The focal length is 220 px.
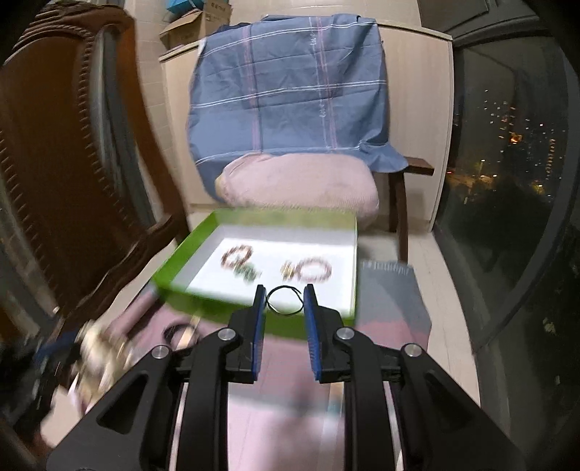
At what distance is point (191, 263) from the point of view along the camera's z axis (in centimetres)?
36.6

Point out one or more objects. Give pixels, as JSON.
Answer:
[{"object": "thin black ring", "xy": [284, 300]}]

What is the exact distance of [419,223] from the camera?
1.103m

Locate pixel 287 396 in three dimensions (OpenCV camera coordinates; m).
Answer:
(0.001, 0.176, 0.198)

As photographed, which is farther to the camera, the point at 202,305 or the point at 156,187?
the point at 156,187

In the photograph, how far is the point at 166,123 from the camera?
3.564ft

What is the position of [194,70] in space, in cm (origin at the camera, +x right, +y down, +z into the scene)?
(-45.7, -82.6, 81.4)

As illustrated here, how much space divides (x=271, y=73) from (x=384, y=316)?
1021 mm

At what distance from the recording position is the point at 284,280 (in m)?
0.349

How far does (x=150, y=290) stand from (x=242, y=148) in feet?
2.611

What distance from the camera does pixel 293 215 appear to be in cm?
39.5

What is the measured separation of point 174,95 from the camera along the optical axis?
0.991 metres

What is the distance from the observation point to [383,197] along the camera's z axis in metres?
1.068

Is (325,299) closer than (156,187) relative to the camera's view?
Yes

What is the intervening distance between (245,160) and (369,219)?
39.6 centimetres

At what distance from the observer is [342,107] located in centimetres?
84.5

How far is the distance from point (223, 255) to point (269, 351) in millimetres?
223

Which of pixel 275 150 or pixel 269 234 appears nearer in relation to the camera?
pixel 269 234
